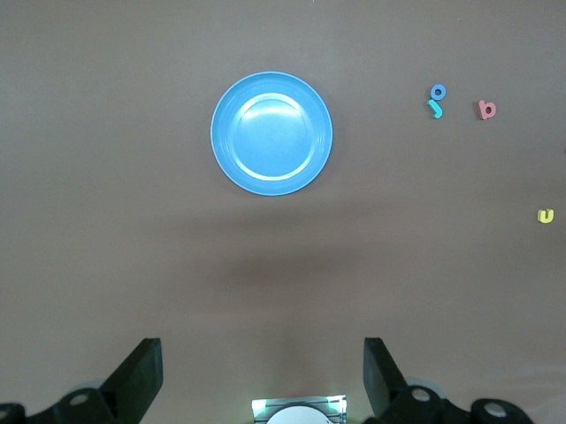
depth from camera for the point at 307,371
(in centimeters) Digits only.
68.3
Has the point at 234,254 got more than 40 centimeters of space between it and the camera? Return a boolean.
True
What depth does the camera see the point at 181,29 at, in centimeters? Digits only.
53.7
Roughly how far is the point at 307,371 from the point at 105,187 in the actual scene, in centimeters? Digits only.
51.5
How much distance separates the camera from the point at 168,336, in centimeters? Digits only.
65.9
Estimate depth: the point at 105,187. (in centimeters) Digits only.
59.2
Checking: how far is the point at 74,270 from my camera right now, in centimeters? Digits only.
62.5
